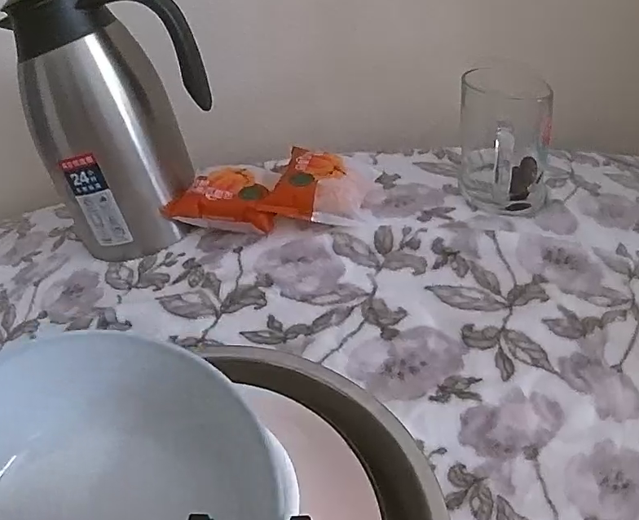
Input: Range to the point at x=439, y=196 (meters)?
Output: roughly 0.465 m
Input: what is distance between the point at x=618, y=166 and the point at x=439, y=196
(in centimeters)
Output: roughly 24.2 cm
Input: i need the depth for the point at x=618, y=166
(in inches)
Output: roughly 19.8 in
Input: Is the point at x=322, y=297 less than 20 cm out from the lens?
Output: nope
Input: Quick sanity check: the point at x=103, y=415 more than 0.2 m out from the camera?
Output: nope
